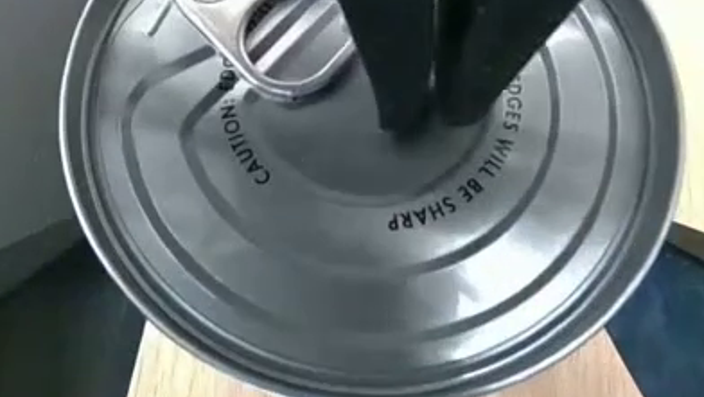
Query: From the viewpoint of someone standing in front of the camera but facing toward the lens, on which side, left or right, does the silver-topped can near [264, 236] sit relative to the lid near [448, 176]?
Result: right
Query: Seen from the camera, in which direction would pushing the lid near [448, 176] sideways first bring it nearer to the silver-topped can near [264, 236]: right or left?
Result: left
